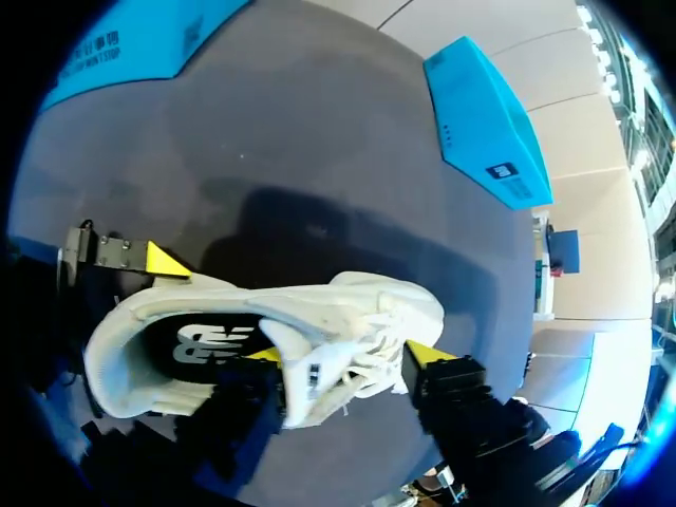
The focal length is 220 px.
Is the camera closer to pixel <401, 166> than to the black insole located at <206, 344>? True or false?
False
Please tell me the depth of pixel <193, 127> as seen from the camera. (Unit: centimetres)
Around 14.2 centimetres
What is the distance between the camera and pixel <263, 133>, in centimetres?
Around 18.1 centimetres
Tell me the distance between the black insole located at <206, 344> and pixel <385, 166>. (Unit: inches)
Around 10.3 inches
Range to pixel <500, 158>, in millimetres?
Around 287 millimetres
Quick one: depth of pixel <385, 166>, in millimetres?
Around 258 millimetres
